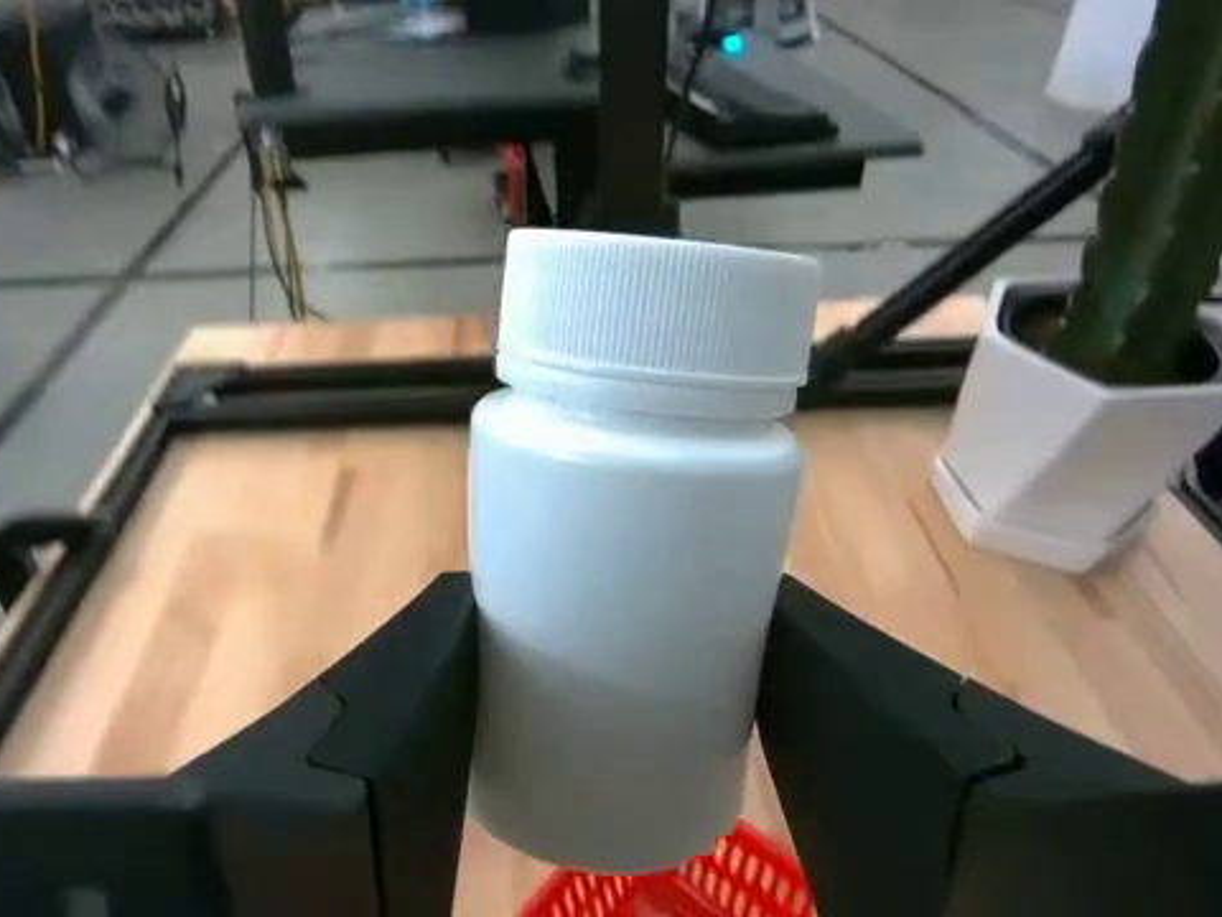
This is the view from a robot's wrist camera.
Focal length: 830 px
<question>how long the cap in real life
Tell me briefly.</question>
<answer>Around 3.1 cm long.</answer>
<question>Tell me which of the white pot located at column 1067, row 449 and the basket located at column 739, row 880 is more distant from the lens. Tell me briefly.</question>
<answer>It would be the white pot.</answer>
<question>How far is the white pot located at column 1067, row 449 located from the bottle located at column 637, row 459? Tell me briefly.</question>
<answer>It's about 46.4 cm.</answer>
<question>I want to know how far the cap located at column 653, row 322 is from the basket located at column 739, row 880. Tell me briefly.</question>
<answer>About 33.1 cm.</answer>
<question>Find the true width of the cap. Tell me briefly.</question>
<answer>1.6 cm, roughly.</answer>
